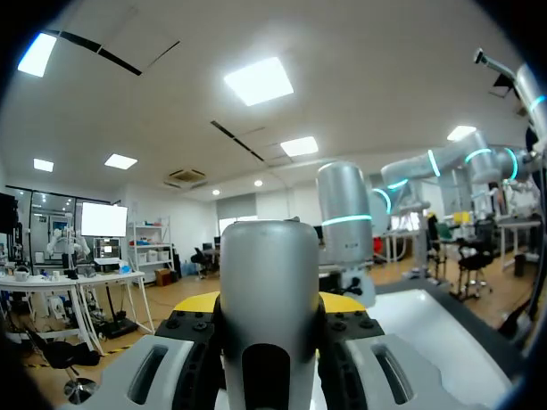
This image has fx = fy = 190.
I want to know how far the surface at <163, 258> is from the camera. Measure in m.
Maybe 4.099 m.
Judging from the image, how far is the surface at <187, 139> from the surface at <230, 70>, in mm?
Somewhere around 1495 mm.
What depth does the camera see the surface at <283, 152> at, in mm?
It's 3632 mm away.
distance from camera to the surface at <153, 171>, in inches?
The depth is 139.0 in.
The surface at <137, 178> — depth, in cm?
368.9 cm or so.
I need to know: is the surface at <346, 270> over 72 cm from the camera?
Nope
